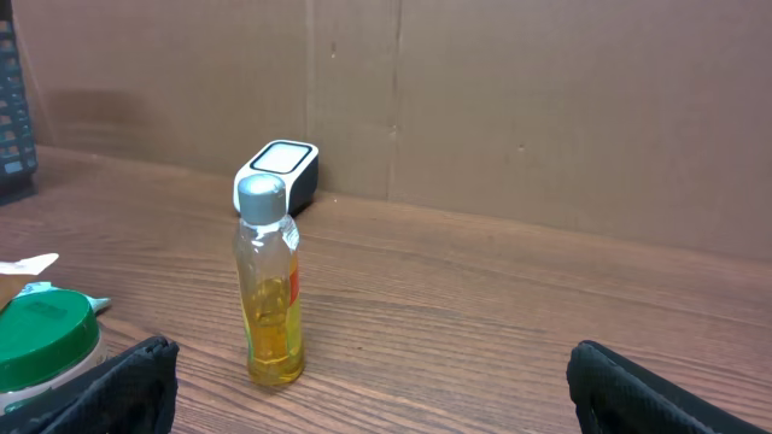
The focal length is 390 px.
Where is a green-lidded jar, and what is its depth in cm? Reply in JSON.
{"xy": [52, 345], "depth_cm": 22.8}
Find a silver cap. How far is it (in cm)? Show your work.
Location: (261, 187)
Edge pixels: (259, 173), (265, 223)
Apparent size = √((265 − 259)² + (223 − 173)²) = 50 px
Actual size ≈ 3.3 cm
Depth = focal length × actual size / apparent size = 390 × 3.3 / 50 = 25.7 cm
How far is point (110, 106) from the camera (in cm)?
75.1
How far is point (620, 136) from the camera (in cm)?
52.7
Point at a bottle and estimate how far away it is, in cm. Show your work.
Location: (267, 240)
Edge pixels: (239, 280), (297, 278)
Apparent size = √((297 − 239)² + (280 − 278)²) = 58 px
Actual size ≈ 3.9 cm
Depth = focal length × actual size / apparent size = 390 × 3.9 / 58 = 26.2 cm
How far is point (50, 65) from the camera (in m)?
0.754
